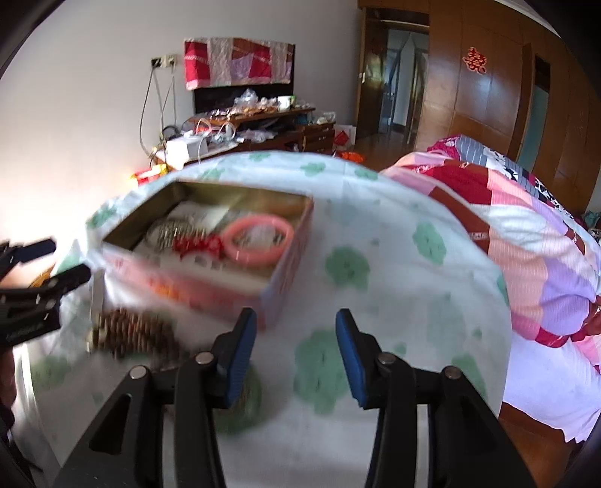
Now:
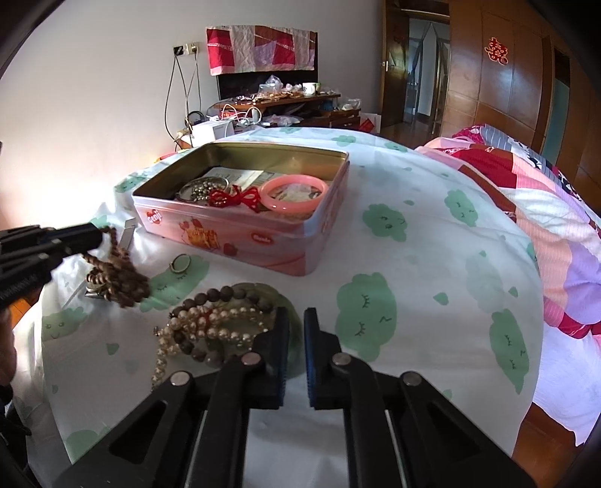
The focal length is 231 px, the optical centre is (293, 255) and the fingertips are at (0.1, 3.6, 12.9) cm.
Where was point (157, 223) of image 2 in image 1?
[126, 273]
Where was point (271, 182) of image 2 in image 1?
[235, 224]
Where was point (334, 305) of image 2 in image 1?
[292, 362]
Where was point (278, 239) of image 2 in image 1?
[239, 298]
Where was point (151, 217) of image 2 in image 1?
[120, 267]
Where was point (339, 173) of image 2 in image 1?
[303, 220]
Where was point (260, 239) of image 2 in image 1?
[222, 298]
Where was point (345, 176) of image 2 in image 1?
[309, 220]
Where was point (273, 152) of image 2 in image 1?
[238, 190]
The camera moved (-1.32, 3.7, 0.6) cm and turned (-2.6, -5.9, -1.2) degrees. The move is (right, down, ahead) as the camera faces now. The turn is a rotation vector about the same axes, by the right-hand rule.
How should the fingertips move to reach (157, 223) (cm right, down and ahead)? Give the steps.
In image 1: (126, 273)
Lens distortion: too large to triangulate
Estimated depth ≈ 19.9 cm
Right of the camera ≈ -13.5 cm
Down from the camera ≈ -3.2 cm
Offset = (right, down, depth) - fingertips = (-13.5, -3.2, 19.9) - (0.1, 3.6, 12.9) = (-13.6, -6.8, 7.0) cm
Would closing now pinch that exact spot? no
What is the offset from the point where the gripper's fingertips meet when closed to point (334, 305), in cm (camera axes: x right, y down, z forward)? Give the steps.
In image 1: (292, 362)
Lens distortion: too large to triangulate
Estimated depth ≈ 15.1 cm
Right of the camera = (x - centre x) · depth / focal length = (334 - 293) · 15.1 / 231 = 2.7 cm
Down from the camera = (y - centre y) · depth / focal length = (305 - 255) · 15.1 / 231 = 3.3 cm
Offset = (right, down, depth) - fingertips = (2.7, 3.3, 15.1) - (0.1, 3.6, 12.9) = (2.6, -0.3, 2.2) cm
Would closing now pinch that exact spot? no
